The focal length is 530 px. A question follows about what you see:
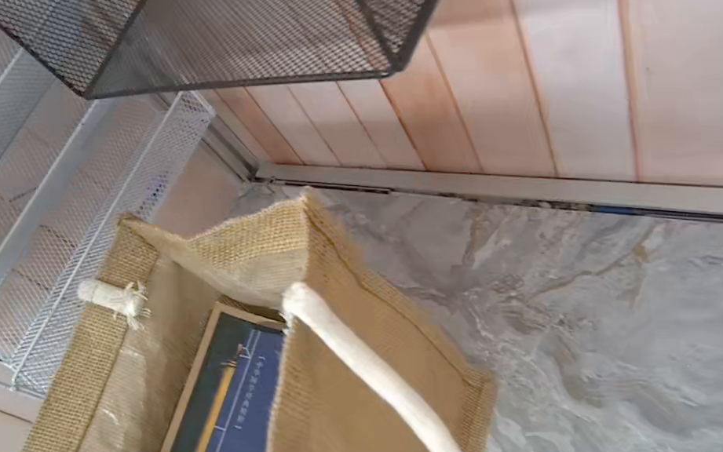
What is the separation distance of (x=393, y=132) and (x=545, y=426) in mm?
306

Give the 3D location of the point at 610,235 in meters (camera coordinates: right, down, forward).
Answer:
(0.190, 0.010, 0.427)

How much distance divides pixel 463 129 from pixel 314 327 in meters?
0.35

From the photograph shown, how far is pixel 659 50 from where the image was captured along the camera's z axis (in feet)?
1.26

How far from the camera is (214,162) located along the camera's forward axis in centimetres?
67.6

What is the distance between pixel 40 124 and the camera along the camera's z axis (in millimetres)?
527

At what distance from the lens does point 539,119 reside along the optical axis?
18.48 inches

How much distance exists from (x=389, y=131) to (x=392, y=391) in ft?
1.26

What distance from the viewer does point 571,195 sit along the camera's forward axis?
0.47m

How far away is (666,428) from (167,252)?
1.112 feet

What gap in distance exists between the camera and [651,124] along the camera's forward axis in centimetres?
42.8

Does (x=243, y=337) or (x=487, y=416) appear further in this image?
(x=487, y=416)

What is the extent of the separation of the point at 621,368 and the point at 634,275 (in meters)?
0.07

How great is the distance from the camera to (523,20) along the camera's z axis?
0.40 m

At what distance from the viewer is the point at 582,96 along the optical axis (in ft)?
1.42

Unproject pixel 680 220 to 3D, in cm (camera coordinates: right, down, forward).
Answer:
(23.0, -0.1, 40.8)

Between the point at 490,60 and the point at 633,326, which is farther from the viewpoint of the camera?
the point at 490,60

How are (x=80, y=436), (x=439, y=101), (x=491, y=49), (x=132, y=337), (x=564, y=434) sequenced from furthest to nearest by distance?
(x=439, y=101) > (x=491, y=49) > (x=564, y=434) > (x=132, y=337) > (x=80, y=436)

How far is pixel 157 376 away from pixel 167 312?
0.132 ft

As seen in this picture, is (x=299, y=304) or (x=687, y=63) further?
(x=687, y=63)

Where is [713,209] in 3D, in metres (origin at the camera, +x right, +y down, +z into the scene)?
(0.249, -0.008, 0.402)

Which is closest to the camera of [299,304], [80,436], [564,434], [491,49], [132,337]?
[299,304]

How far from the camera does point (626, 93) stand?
0.42 metres
